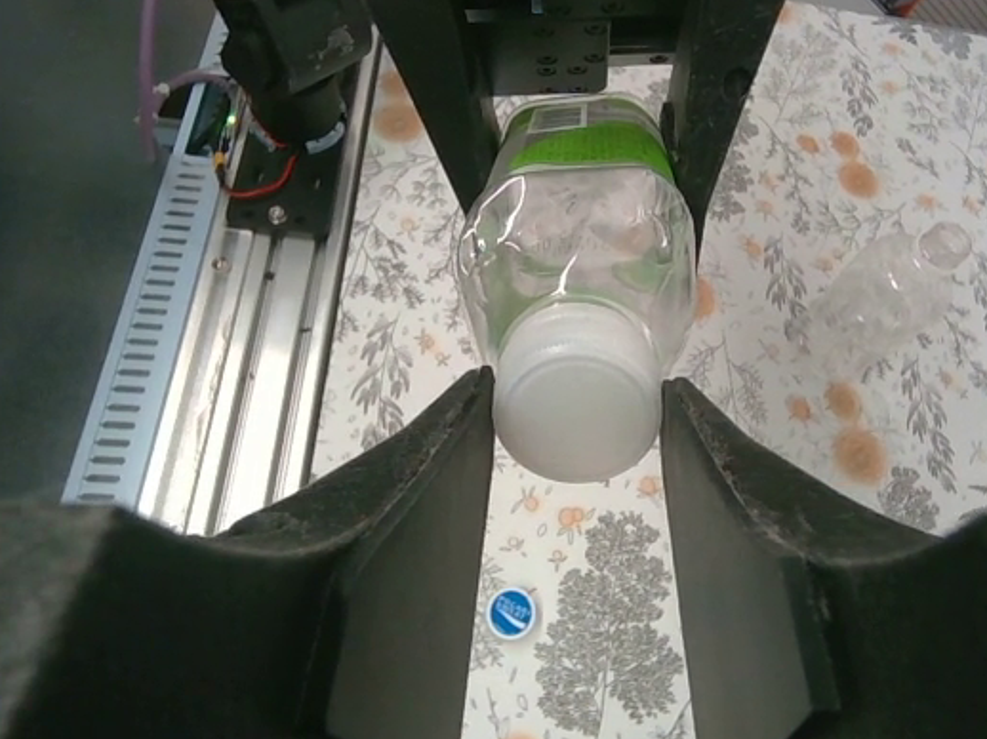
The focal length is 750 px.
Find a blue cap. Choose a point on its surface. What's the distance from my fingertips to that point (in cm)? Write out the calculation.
Where the fingertips would meet: at (576, 392), depth ≈ 14.9 cm
Blue cap: at (513, 614), depth ≈ 43.6 cm
Ahead = object depth - fingertip depth = 43.6 - 14.9 = 28.7 cm
Right of the fingertips ≈ -4.0 cm
Down from the fingertips ≈ 16.7 cm
Distance = √(ahead² + right² + down²) = √(28.7² + (-4.0)² + 16.7²) = 33.4 cm
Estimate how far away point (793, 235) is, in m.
0.633
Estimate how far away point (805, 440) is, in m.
0.544
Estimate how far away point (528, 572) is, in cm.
46.1
